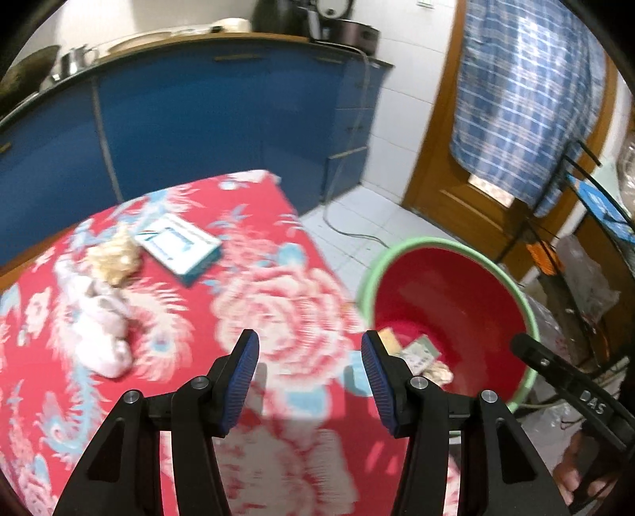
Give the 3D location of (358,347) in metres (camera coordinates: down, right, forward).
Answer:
(0.057, 0.035, 0.179)

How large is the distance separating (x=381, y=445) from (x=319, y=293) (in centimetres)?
13.2

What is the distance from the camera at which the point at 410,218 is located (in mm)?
1301

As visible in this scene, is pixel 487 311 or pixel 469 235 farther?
pixel 469 235

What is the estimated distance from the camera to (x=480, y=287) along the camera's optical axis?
0.31 meters

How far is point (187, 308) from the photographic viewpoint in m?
0.18

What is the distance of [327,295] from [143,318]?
163 mm

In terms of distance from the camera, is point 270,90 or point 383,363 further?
point 270,90

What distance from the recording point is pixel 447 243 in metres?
0.30

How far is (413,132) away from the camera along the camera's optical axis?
1056 millimetres

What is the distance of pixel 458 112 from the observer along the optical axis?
81.5 centimetres

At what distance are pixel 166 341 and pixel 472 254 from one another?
1.225 ft

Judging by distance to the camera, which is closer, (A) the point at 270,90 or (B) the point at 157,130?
(B) the point at 157,130

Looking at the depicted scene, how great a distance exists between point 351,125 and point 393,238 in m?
0.59

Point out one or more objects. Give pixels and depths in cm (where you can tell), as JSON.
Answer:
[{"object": "white-teal box", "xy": [178, 244], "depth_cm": 20.4}, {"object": "blue checked cloth", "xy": [528, 91]}, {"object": "pale pink crumpled wad", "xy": [102, 326]}, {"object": "wooden door", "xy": [456, 190], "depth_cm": 108.5}, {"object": "cable", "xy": [356, 235]}, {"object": "beige crumpled wad", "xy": [115, 255], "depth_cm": 16.4}]

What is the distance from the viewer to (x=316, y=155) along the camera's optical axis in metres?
0.95

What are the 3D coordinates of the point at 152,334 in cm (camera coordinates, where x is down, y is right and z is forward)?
(5.1, -13.0, 16.5)

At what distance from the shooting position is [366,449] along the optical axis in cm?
12.9
